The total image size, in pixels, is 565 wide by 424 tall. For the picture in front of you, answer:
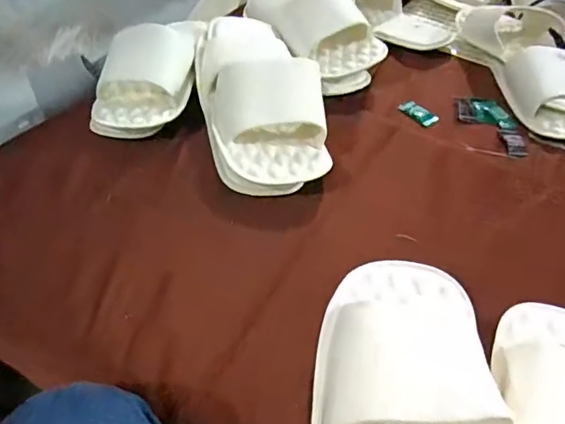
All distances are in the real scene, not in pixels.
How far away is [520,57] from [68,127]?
518 mm

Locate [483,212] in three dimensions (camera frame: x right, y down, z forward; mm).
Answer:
(189, 0, 457)

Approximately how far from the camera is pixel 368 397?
291mm

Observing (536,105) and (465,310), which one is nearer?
(465,310)

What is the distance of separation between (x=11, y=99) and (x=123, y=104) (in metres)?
0.43

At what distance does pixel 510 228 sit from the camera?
1.467ft

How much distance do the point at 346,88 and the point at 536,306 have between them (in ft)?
1.07

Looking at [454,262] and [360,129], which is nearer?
[454,262]

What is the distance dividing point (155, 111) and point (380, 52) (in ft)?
0.89

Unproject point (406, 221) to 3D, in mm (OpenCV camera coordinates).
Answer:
(115, 9, 451)

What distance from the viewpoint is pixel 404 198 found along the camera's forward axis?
46.9 cm

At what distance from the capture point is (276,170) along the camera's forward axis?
0.45 m

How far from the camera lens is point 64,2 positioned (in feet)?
3.09

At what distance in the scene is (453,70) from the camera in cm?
62.0

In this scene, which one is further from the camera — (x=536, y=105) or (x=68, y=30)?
(x=68, y=30)

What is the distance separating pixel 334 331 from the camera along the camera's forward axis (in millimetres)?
343

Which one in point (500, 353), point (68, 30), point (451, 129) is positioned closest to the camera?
point (500, 353)

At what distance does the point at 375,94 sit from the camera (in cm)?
58.4

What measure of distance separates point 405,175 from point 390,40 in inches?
9.92

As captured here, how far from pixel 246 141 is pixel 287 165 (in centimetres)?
4.8

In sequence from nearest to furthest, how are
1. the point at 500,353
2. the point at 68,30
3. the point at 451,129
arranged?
the point at 500,353 → the point at 451,129 → the point at 68,30

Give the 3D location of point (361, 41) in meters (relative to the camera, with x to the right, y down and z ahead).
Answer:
(0.097, -0.209, 0.594)

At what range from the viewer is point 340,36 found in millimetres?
595
